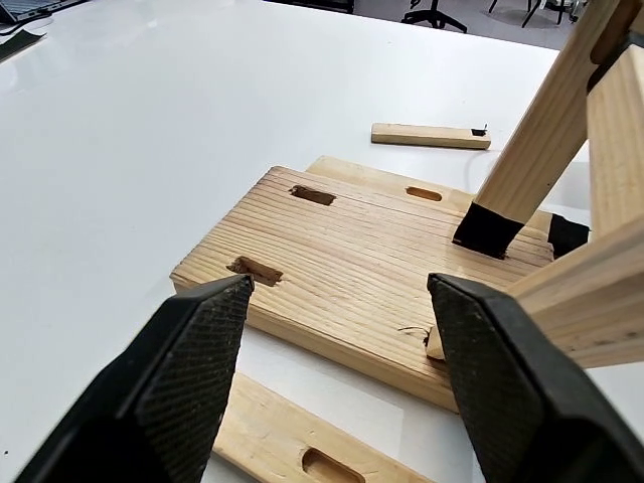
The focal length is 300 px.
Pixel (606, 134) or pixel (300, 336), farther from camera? Pixel (300, 336)
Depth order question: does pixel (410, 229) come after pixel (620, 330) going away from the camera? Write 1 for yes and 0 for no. 1
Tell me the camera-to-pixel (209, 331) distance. About 7.1 centimetres
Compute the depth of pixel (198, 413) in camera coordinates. About 6.6 centimetres
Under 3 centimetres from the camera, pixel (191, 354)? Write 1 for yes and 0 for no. 0
